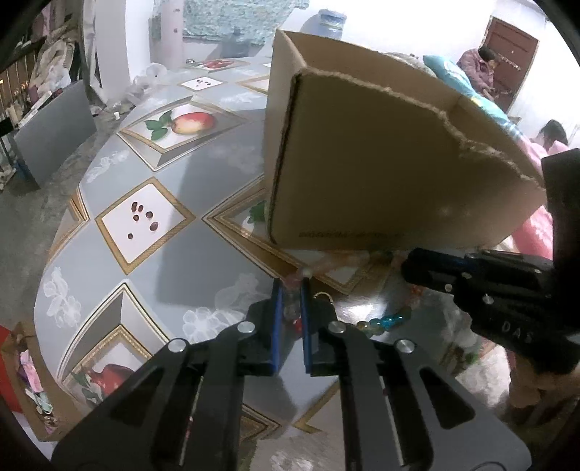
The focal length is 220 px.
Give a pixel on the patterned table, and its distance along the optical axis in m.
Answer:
(145, 261), 0.127 m

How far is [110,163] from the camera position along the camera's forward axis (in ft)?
0.553

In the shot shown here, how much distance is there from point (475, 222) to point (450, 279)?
0.071 m

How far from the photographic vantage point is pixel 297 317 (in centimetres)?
12.8

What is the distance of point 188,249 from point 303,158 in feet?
0.333

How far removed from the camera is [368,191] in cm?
10.2

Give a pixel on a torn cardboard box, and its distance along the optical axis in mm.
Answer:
[380,174], 93 mm

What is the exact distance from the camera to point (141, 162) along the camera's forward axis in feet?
0.576

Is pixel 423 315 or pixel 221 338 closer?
pixel 221 338

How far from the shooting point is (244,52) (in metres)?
1.465

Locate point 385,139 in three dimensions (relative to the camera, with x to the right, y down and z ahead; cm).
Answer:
(3.7, -3.6, 7.6)

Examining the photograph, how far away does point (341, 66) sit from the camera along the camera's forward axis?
0.240 m

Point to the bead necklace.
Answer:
(384, 320)

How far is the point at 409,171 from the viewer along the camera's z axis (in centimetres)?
9.1

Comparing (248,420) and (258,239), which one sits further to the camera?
(258,239)

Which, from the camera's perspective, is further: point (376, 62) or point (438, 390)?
point (376, 62)

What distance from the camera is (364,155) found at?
3.29 inches

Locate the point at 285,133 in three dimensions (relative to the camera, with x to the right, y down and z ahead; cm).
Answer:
(-0.2, -3.6, 7.7)

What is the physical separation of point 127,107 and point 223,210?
164.2 cm

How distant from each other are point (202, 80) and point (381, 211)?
0.380 m
